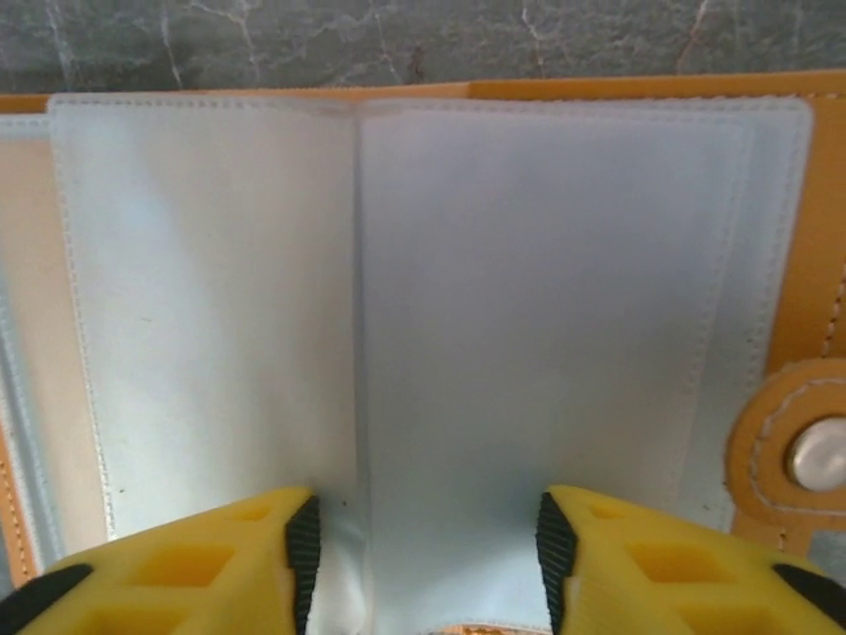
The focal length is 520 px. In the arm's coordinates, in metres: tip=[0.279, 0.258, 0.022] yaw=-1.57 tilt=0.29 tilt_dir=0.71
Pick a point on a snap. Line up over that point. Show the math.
Snap: pixel (821, 455)
Going straight down, the gripper lands at: (430, 507)
Error right in the image ≈ 0.059 m
Error up in the image ≈ 0.018 m
Image right, in the arm's axes = (cos(yaw), sin(yaw)) = (cos(-1.57), sin(-1.57)) = (0.001, -1.000)
Image up, in the arm's axes = (-sin(yaw), cos(yaw)) = (1.000, 0.001)
Move = error right × image right + error up × image up = 0.059 × (0.001, -1.000) + 0.018 × (1.000, 0.001) = (0.018, -0.059) m
New position = tip + move = (0.279, 0.258) + (0.018, -0.059) = (0.297, 0.199) m
Length of the move = √(0.018² + (-0.059)²) = 0.062 m
Lined up before moving (within 0.02 m)? 0.062 ≥ 0.02, so no
